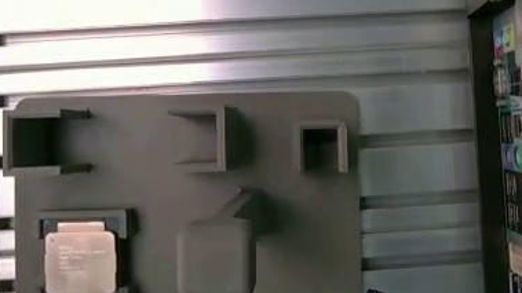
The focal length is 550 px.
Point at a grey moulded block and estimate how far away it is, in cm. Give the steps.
Location: (216, 245)
Edges: (178, 242), (254, 246)
Size in pixels = √((254 − 178)² + (246 − 242)²) = 76 px
Actual size ≈ 2.9 cm
Distance = focal length × actual size ÷ size in pixels = 550 × 2.9 ÷ 76 = 21.0 cm
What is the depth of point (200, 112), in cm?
31.4
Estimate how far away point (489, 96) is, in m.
0.340
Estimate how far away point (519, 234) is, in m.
0.317
